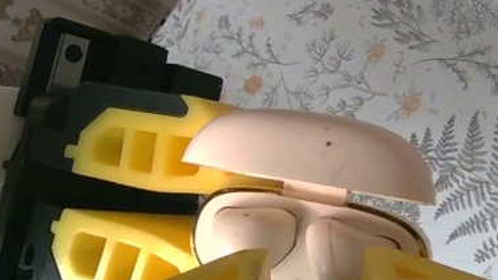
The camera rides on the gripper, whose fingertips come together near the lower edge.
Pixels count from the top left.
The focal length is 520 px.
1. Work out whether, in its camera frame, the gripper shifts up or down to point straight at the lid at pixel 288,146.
up
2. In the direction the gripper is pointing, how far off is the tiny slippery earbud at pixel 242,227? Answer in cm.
1.6 centimeters
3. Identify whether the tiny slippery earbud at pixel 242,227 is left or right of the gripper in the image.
left
